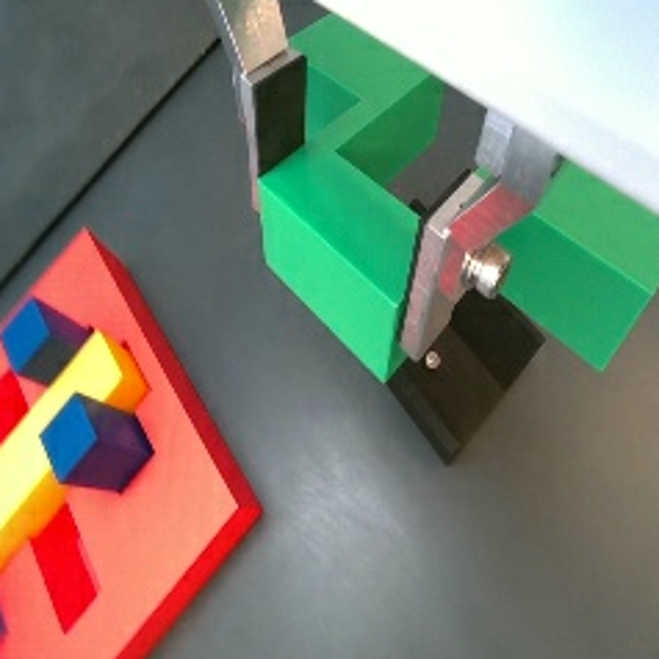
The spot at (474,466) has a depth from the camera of 12 in.
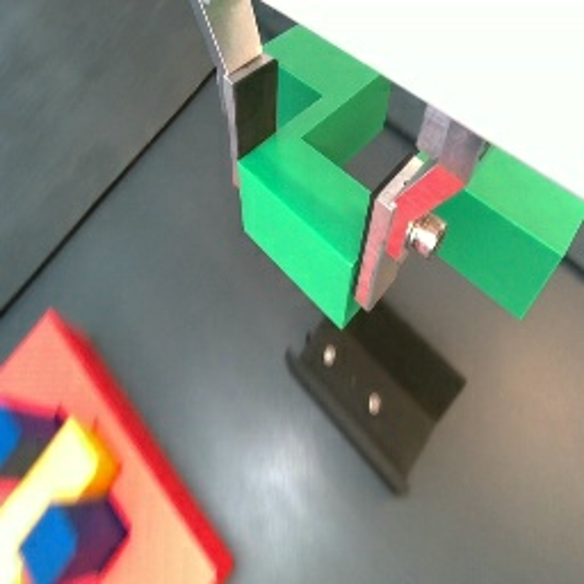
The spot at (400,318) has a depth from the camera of 12 in.
